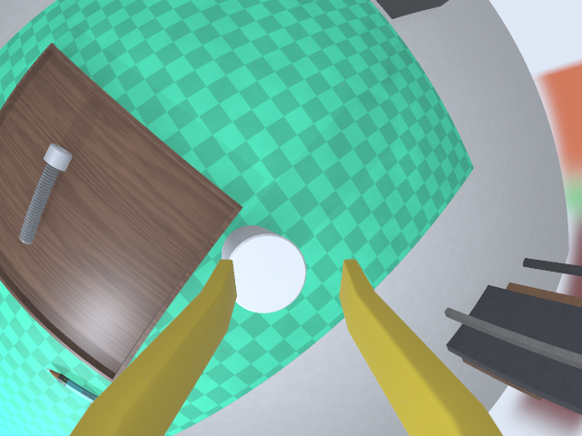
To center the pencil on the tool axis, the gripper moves 23 cm to the left and 16 cm down.
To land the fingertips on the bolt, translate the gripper 21 cm to the left, 4 cm up and 4 cm forward.
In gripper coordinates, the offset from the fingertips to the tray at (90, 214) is 17 cm to the left, 1 cm up and 6 cm forward.
